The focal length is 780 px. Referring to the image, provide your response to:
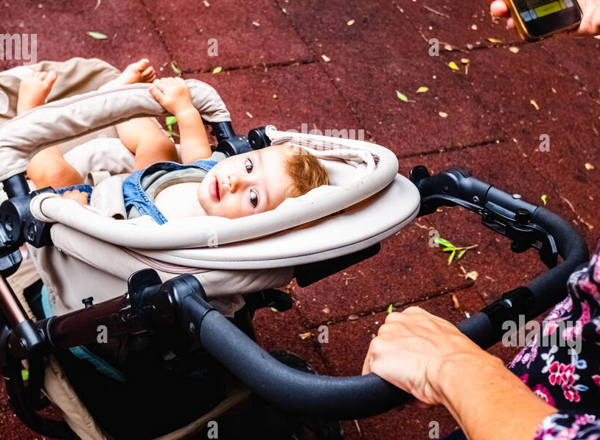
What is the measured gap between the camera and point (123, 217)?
6.50 ft

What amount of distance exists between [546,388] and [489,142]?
9.17 feet

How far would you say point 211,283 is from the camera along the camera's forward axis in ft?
5.60

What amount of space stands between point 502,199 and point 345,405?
823mm

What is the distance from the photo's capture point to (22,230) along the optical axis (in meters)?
1.90

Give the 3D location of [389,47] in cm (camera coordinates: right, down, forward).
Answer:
(53, -102, 454)

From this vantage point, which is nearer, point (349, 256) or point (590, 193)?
point (349, 256)

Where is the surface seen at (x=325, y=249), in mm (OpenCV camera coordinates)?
(56, 65, 1728)

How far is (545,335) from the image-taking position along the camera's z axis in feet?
4.84

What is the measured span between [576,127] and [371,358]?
3411 millimetres

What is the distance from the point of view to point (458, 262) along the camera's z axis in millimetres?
3403

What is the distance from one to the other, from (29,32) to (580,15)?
2976 mm

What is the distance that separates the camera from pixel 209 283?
5.59 feet

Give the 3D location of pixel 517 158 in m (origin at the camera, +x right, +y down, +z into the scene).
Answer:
(1.13, -0.32, 4.01)

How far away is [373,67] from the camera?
4.36 meters

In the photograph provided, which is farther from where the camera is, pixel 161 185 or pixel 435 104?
pixel 435 104

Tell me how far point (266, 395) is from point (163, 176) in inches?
39.4

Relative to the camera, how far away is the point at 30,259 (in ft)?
8.06

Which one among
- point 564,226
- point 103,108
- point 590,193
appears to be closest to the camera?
point 564,226

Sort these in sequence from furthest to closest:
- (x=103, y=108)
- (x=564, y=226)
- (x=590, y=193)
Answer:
(x=590, y=193), (x=103, y=108), (x=564, y=226)

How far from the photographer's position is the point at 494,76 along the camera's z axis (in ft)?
14.9

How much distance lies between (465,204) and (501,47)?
318cm
